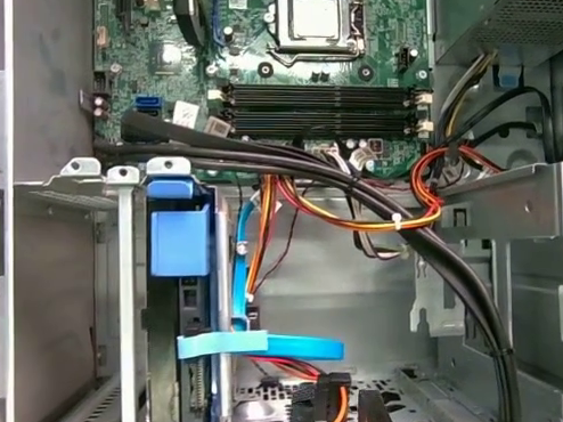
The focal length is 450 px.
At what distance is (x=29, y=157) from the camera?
23.8cm

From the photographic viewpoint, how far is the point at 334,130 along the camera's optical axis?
331mm

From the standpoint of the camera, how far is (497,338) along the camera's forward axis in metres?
0.213

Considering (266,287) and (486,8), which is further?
(266,287)

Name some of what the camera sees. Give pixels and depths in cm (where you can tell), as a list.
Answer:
- flat blue cable (260,347)
- disk (179,243): 18.6 cm
- motherboard (288,54): 34.1 cm

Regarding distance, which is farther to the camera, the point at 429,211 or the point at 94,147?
the point at 94,147

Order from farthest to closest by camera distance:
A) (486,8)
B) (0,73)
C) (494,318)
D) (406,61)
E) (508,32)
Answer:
(406,61), (508,32), (486,8), (494,318), (0,73)

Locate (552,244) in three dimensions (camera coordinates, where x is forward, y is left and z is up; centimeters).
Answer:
(19.9, -12.5, -1.5)

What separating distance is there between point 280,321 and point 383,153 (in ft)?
0.489

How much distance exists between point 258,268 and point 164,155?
0.281 ft

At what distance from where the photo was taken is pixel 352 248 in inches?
13.79

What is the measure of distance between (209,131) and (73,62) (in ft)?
0.347

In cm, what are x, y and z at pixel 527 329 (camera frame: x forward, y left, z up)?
(22.0, -12.6, -6.1)

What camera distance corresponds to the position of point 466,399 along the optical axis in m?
0.281

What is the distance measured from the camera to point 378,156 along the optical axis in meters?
0.336

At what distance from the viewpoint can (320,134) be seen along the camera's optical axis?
0.330 metres

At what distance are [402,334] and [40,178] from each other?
10.63 inches

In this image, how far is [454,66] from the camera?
35.8 cm
